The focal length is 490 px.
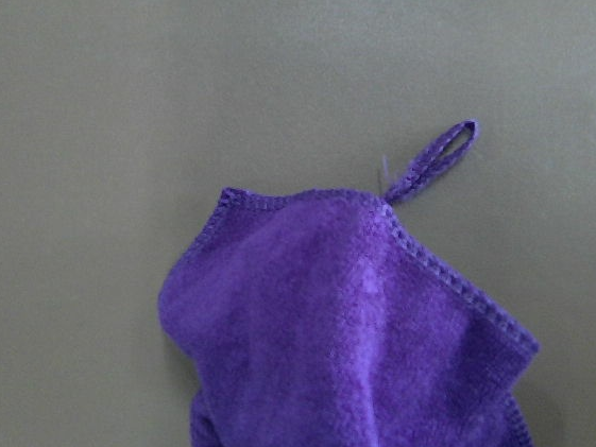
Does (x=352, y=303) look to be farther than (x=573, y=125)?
No

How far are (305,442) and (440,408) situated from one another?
4.8 cm

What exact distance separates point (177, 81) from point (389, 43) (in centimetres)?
8.3

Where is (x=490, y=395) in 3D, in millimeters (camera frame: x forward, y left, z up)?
(162, -64, -57)

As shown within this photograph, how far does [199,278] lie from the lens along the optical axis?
179 millimetres

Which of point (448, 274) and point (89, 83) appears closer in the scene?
point (448, 274)

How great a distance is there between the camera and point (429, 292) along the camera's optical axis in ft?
0.54

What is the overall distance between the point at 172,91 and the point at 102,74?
2.8cm

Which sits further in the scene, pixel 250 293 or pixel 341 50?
pixel 341 50

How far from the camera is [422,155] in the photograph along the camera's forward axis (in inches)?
7.40

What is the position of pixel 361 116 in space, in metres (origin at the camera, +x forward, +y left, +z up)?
(0.189, -0.024, 0.041)

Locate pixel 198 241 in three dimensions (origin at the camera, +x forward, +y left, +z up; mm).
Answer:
(187, 38, -7)

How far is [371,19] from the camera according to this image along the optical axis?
7.49 inches

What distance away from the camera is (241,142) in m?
0.19

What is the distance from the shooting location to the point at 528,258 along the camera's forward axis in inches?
7.34

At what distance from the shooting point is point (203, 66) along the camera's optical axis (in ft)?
0.63

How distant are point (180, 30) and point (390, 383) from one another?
0.15 m

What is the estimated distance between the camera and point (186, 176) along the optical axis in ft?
0.63

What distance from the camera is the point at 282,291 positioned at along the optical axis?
6.21 inches

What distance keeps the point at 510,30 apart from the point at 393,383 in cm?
13.9

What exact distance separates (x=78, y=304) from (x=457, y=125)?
0.530 ft
